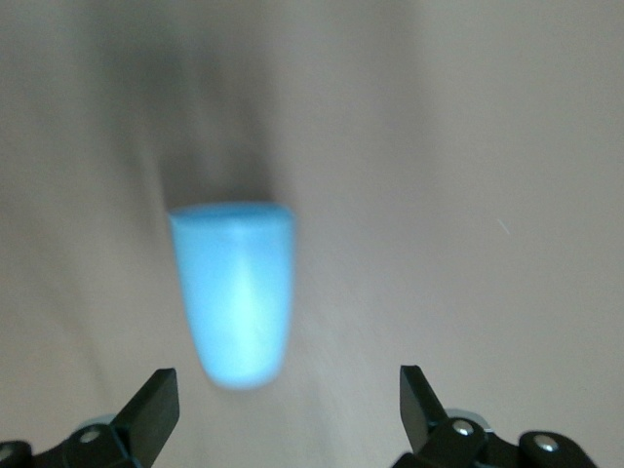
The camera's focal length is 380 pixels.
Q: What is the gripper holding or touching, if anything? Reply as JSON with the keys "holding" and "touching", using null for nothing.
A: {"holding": null, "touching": null}
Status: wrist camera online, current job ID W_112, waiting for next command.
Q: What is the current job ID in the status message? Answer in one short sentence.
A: The current job ID is W_112.
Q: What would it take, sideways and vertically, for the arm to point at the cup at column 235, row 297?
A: Left: 33 mm / up: 19 mm
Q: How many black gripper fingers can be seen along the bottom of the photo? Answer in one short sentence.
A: There are two black gripper fingers.
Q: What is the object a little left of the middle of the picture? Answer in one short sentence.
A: It is a light blue cup.
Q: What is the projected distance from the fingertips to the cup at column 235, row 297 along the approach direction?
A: Approximately 52 mm
